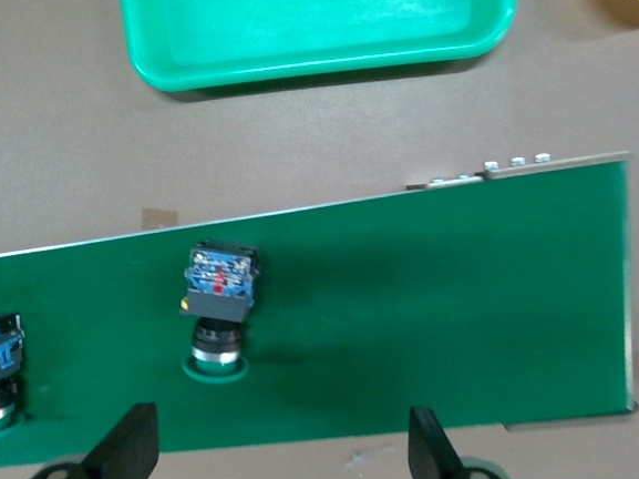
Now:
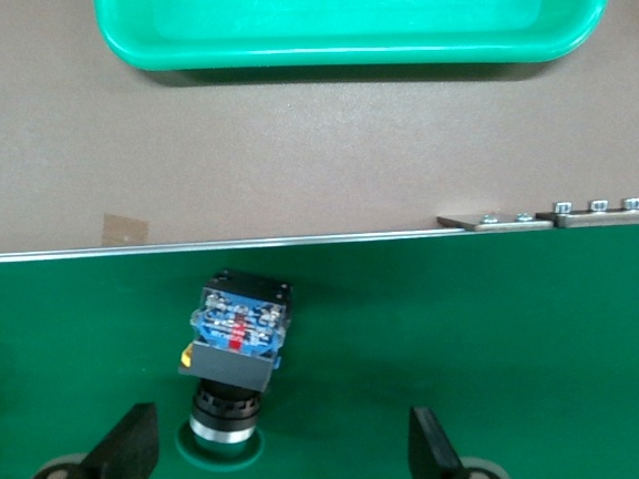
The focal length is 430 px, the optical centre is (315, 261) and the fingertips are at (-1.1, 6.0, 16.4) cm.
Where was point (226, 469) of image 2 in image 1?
[221, 381]
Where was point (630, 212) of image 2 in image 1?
[539, 164]
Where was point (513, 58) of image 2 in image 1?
[449, 56]
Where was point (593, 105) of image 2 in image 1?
[519, 86]
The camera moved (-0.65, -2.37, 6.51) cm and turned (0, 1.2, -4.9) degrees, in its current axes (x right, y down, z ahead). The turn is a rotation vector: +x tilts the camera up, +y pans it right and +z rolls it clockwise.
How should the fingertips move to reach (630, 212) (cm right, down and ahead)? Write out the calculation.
Match in image 1: (539, 164)
Lens distortion: small
Without the rotation = (539, 164) rotated by (0, -1.2, 4.9) degrees = (535, 184)
Shift in x = 535 - 630 = -95 px
Pixels from centre = 535 - 315 = 220 px
Depth = (focal length · move right - pixels from centre · move ahead) / shift = (430 · (-0.65) - 220 · 6.51) / (-95) = (-279.5 - 1432.2) / (-95) = -1711.7 / (-95) = 18.0 cm
Right of the camera ≈ 13.4 cm
Down from the camera ≈ -2.1 cm
Offset = (right, down, depth) - fingertips = (13.4, -2.1, 18.0) - (-1.1, 6.0, 16.4) = (14.5, -8.1, 1.6) cm
Would closing now pinch that exact spot? no
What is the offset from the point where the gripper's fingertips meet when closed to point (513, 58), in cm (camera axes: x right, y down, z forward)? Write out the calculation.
Match in image 1: (449, 56)
Lens distortion: small
Without the rotation = (449, 56) rotated by (0, -1.2, 4.9) degrees = (456, 69)
Shift in x = 456 - 513 = -57 px
Pixels from centre = 456 - 315 = 141 px
Depth = (focal length · move right - pixels from centre · move ahead) / shift = (430 · (-0.65) - 141 · 6.51) / (-57) = (-279.5 - 917.91) / (-57) = -1197.41 / (-57) = 21.0 cm
Right of the camera ≈ 9.8 cm
Down from the camera ≈ -10.1 cm
Offset = (right, down, depth) - fingertips = (9.8, -10.1, 21.0) - (-1.1, 6.0, 16.4) = (10.9, -16.1, 4.6) cm
Would closing now pinch that exact spot? no
